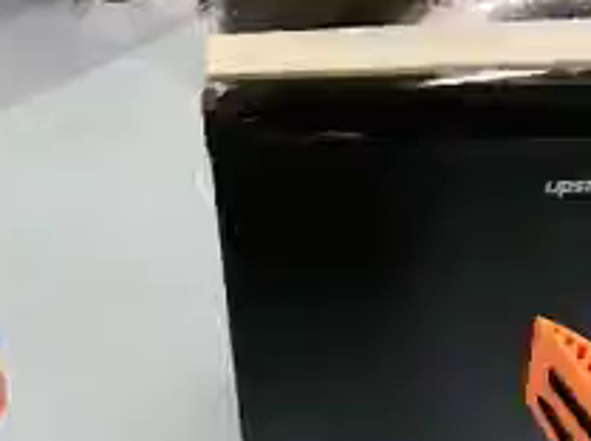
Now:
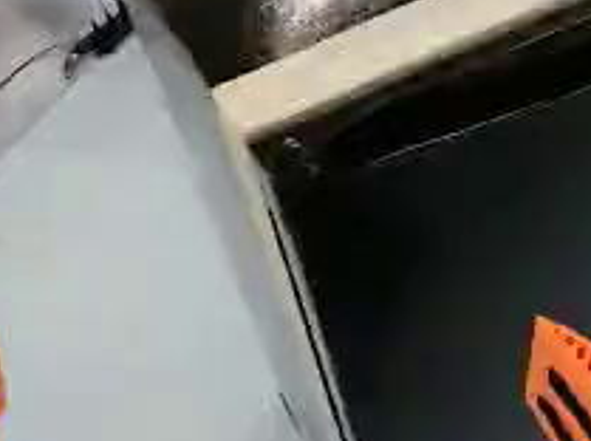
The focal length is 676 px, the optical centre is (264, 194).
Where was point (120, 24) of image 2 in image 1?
out of view
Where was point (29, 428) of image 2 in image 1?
[39, 289]
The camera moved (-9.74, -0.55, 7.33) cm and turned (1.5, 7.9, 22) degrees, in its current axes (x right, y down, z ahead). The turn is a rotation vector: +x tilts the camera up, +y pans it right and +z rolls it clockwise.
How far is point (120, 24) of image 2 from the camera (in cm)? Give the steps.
Match in image 1: out of view, so can't triangulate
Depth by eye ≈ 235.1 cm
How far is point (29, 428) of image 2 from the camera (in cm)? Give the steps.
Match in image 1: (39, 289)
Lens distortion: small
With the camera's turn undone = (39, 289) rotated by (-1.5, -7.9, -22) degrees = (-9, 413)
Parallax in x = -9 - 29 = -38 px
Pixels from centre = -9 - 264 = -273 px
Depth = (focal length × move right - pixels from centre × move ahead) / parallax = (676 × (-9.74) - (-273) × 7.33) / (-38) = (-6584.24 - (-2001.09)) / (-38) = -4583.15 / (-38) = 120.6 cm
